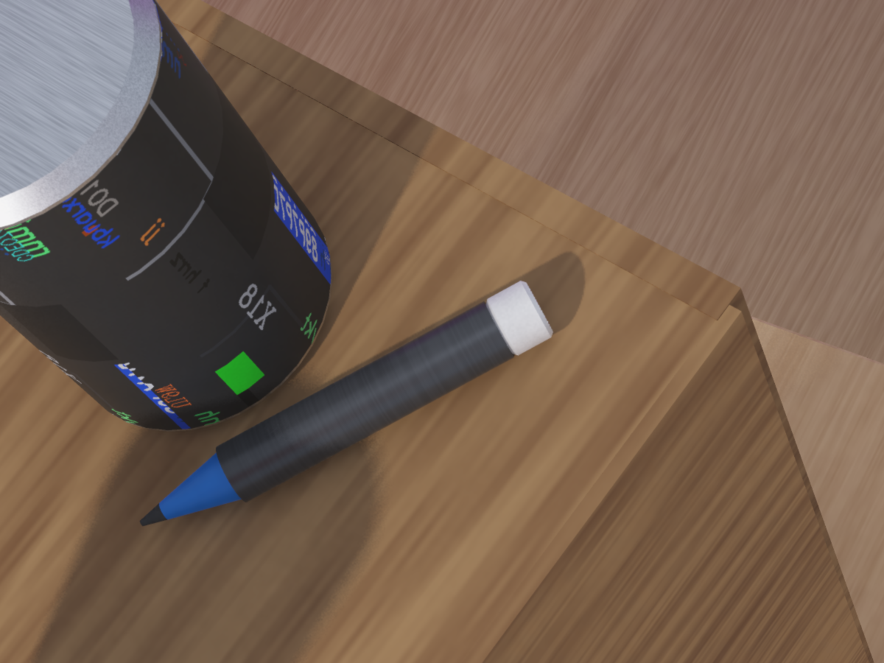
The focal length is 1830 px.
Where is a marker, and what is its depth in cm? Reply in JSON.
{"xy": [362, 403], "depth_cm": 43.7}
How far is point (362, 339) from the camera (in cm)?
46.2
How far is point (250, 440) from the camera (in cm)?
44.1
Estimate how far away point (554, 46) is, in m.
2.090
